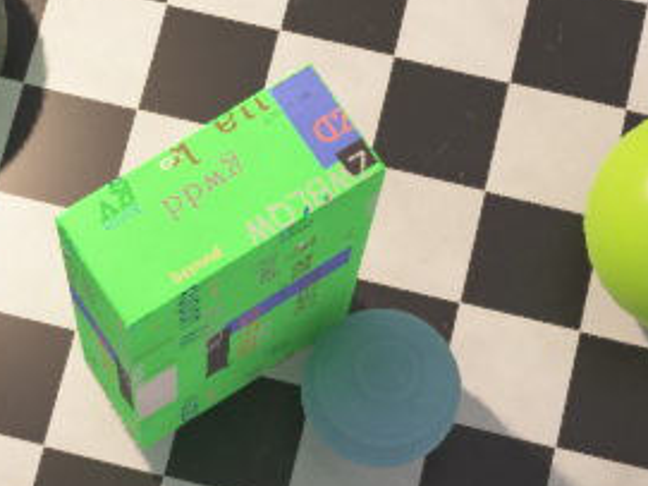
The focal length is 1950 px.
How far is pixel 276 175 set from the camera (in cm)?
57.3

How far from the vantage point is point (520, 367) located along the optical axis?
0.731 meters

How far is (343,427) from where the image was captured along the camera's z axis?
674mm

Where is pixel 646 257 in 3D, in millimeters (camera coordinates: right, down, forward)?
(110, 5, 681)

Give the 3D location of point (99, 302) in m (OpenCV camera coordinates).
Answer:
(-0.067, 0.018, 0.583)

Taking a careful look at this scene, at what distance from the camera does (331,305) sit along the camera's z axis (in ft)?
2.268

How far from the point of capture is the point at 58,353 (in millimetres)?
721

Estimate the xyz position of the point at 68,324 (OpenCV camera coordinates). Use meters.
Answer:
(-0.096, 0.030, 0.725)

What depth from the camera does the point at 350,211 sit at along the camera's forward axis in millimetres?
594

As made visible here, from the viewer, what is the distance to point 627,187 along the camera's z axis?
27.05 inches

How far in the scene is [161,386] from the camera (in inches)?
25.29

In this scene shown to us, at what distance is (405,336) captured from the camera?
67.6 centimetres
